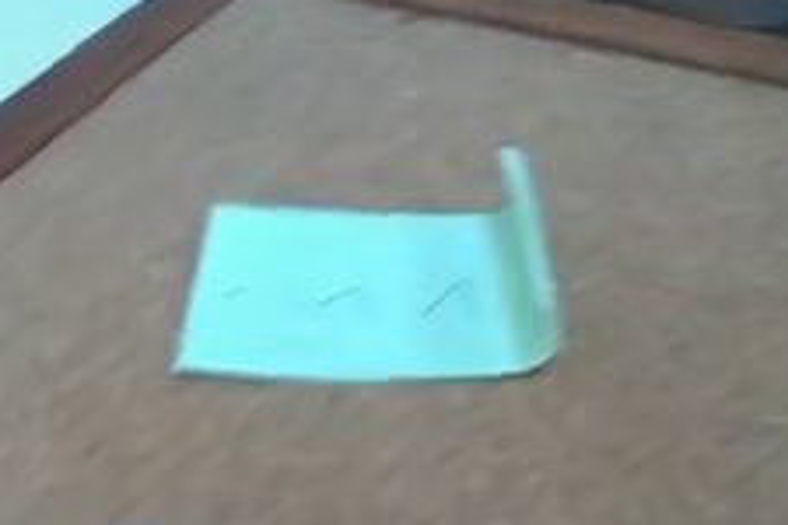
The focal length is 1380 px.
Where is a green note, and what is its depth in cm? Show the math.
Location: (306, 292)
Edge pixels: (186, 321), (548, 255)
Apparent size = √((548 − 186)² + (321 − 255)²) = 368 px
Physical size ≈ 6.6 cm
Distance from the camera = focal length × physical size / apparent size = 1380 × 6.6 / 368 = 24.8 cm
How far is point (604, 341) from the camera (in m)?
0.236
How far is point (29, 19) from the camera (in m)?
0.361
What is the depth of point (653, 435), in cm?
21.8
